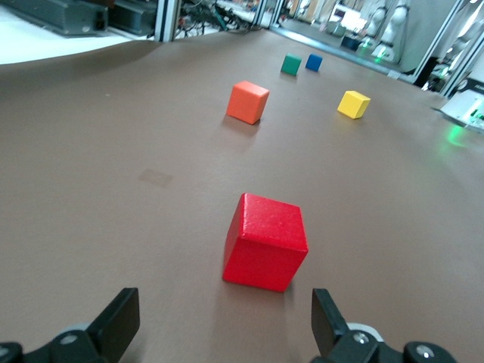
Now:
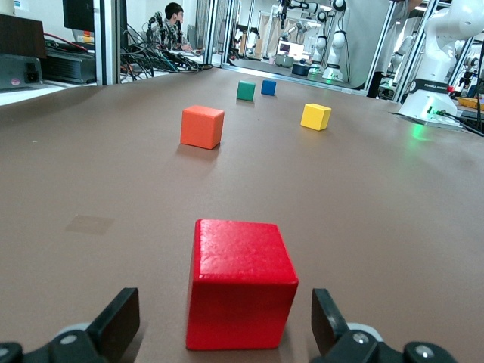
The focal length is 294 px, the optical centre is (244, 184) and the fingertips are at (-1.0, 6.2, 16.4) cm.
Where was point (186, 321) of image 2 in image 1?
[225, 260]
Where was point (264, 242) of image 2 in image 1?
[288, 219]
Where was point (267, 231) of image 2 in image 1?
[292, 210]
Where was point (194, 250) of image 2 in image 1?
[239, 214]
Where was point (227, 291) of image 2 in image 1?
[258, 247]
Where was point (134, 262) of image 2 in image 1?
[189, 213]
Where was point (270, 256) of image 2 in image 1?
[291, 230]
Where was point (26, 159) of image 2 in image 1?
[103, 111]
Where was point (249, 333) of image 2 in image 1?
[266, 278]
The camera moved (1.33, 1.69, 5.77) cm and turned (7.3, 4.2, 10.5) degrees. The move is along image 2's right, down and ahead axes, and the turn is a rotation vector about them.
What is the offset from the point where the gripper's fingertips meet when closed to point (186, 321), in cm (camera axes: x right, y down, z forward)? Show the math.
Match in image 1: (225, 260)
Lens distortion: small
Without the rotation = (225, 260) rotated by (-7.3, -4.2, -10.5) degrees = (220, 306)
Parallax in x = 220 − 186 = 34 px
Pixels from centre = 220 − 244 = -24 px
Depth = (focal length × move right − pixels from centre × move ahead) ÷ parallax = (294 × 1.33 − (-24) × 5.77) ÷ 34 = (391.02 − (-138.48)) ÷ 34 = 529.5 ÷ 34 = 15.6 cm
Right of the camera = (x − centre x) × depth ÷ focal length = (186 − 244) × 15.6 ÷ 294 = -3.1 cm
Down from the camera = (y − centre y) × depth ÷ focal length = (321 − 184) × 15.6 ÷ 294 = 7.3 cm
From the fingertips = (right, down, depth) − fingertips = (-3.1, 7.3, 15.6) − (-1.0, 6.2, 16.4) = (-2.1, 1.1, -0.8) cm
Between the fingers? maybe
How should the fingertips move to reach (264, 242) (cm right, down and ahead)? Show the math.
Match in image 1: (288, 219)
Lens distortion: small, but the shift is too small to rely on once the turn is undone
Depth by eye ≈ 15.6 cm
Right of the camera = (x − centre x) × depth ÷ focal length = (264 − 244) × 15.6 ÷ 294 = 1.1 cm
Down from the camera = (y − centre y) × depth ÷ focal length = (242 − 184) × 15.6 ÷ 294 = 3.1 cm
From the fingertips = (right, down, depth) − fingertips = (1.1, 3.1, 15.6) − (-1.0, 6.2, 16.4) = (2.1, -3.1, -0.8) cm
Between the fingers? no
